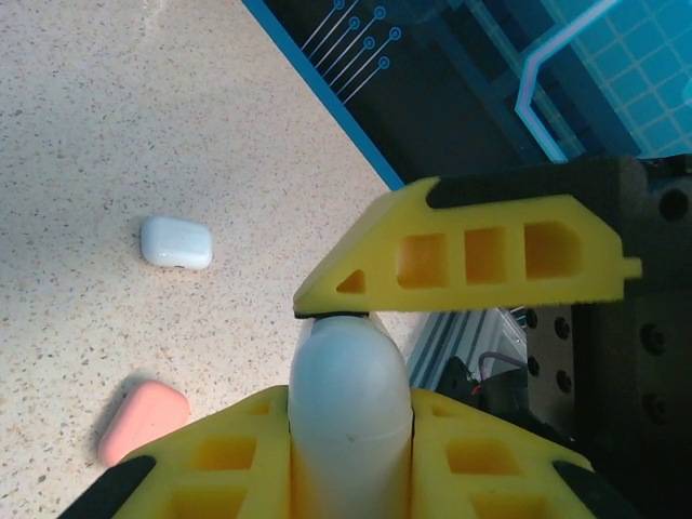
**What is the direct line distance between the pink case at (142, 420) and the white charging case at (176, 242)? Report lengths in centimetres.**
About 14.2 cm.

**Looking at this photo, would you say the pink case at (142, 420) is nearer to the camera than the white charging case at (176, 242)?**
Yes.

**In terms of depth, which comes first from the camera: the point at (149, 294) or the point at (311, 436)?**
Pretty sure it's the point at (311, 436).

